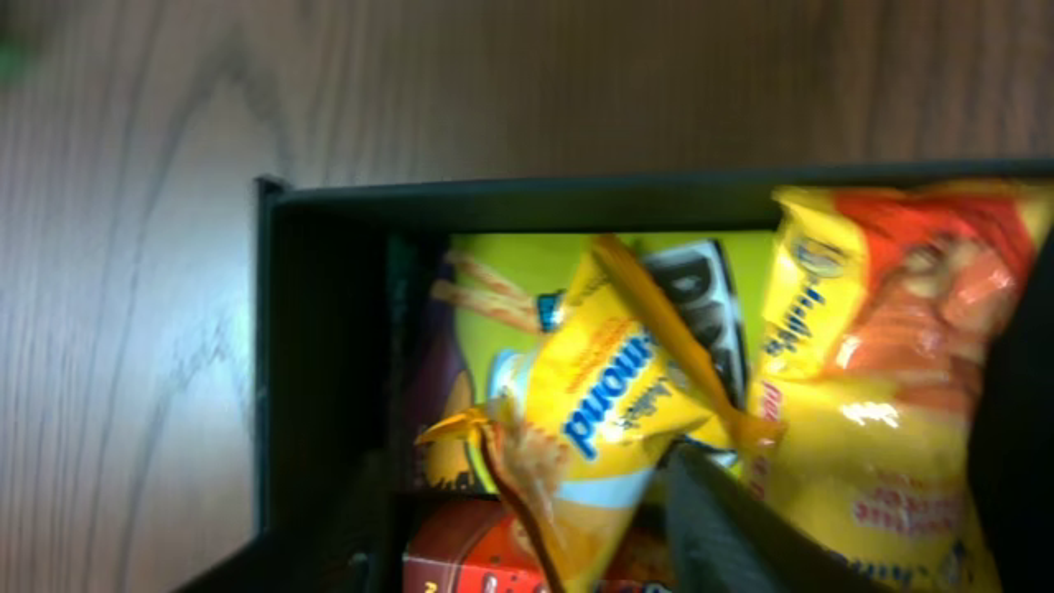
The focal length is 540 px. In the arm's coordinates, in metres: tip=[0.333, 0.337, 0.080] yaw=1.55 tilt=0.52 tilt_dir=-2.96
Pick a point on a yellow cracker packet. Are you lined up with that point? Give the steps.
Yellow cracker packet: at (572, 437)
Spot straight below the gripper: (534, 458)
Error right in the image ≈ 0.009 m
Error up in the image ≈ 0.006 m
Image right, in the arm's axes = (cos(yaw), sin(yaw)) = (cos(1.55), sin(1.55)) = (0.021, 1.000)
Image up, in the arm's axes = (-sin(yaw), cos(yaw)) = (-1.000, 0.021)
Move = error right × image right + error up × image up = 0.009 × (0.021, 1.000) + 0.006 × (-1.000, 0.021) = (-0.006, 0.009) m
Target = tip + move = (0.333, 0.337) + (-0.006, 0.009) = (0.327, 0.346) m
Length of the move = √((-0.006)² + 0.009²) = 0.011 m
Lined up (within 0.02 m)? 0.011 < 0.02, so yes
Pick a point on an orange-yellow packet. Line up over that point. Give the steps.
Orange-yellow packet: at (901, 264)
Spot straight below the gripper: (534, 458)
Error right in the image ≈ 0.075 m
Error up in the image ≈ 0.043 m
Image right, in the arm's axes = (cos(yaw), sin(yaw)) = (cos(1.55), sin(1.55)) = (0.021, 1.000)
Image up, in the arm's axes = (-sin(yaw), cos(yaw)) = (-1.000, 0.021)
Move = error right × image right + error up × image up = 0.075 × (0.021, 1.000) + 0.043 × (-1.000, 0.021) = (-0.041, 0.076) m
Target = tip + move = (0.333, 0.337) + (-0.041, 0.076) = (0.292, 0.413) m
Length of the move = √((-0.041)² + 0.076²) = 0.086 m
Lined up already (within 0.02 m)? 0.086 ≥ 0.02, so no
